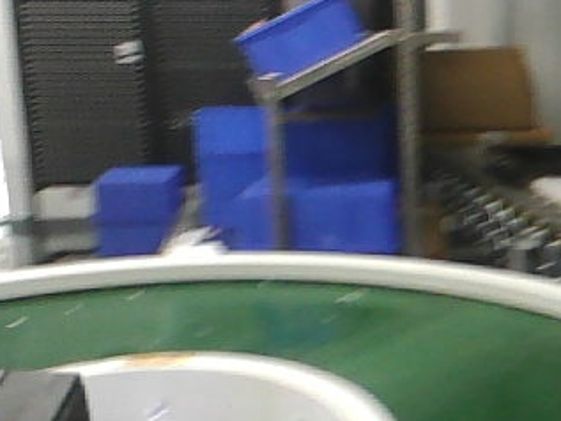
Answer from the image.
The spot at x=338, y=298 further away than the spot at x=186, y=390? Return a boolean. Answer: true
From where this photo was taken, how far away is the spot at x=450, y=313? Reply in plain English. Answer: It's about 1.46 m away.
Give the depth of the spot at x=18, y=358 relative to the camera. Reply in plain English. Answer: Roughly 1.37 m from the viewpoint.
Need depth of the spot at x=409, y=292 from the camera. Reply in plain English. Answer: Depth: 1.60 m.
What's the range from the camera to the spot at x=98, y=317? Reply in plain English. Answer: It's about 1.55 m away.
